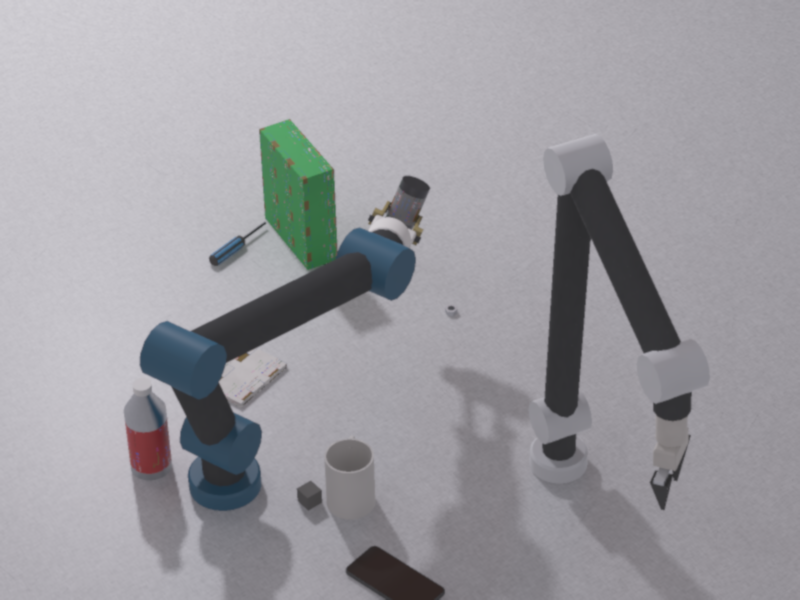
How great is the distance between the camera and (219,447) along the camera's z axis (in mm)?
3796

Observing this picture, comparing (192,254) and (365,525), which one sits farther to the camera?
(192,254)

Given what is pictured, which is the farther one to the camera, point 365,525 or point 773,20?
point 773,20

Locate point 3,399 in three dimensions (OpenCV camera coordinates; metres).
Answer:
(-0.666, 0.167, 4.084)

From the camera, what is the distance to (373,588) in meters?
3.736

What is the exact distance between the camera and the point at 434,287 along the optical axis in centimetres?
428.5

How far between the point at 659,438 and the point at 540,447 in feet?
1.602

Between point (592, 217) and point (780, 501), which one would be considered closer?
point (592, 217)

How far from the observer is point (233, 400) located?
4064 millimetres

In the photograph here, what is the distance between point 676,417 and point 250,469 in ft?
2.618

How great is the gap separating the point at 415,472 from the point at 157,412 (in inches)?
16.90

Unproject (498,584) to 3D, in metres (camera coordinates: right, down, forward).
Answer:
(0.152, 0.438, 3.748)

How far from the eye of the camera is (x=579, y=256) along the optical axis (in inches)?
141.85

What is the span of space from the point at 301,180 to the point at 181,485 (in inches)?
23.77

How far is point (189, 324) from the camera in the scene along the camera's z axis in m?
4.221

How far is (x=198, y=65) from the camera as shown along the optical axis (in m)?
4.809

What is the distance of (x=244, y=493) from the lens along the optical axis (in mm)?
3863
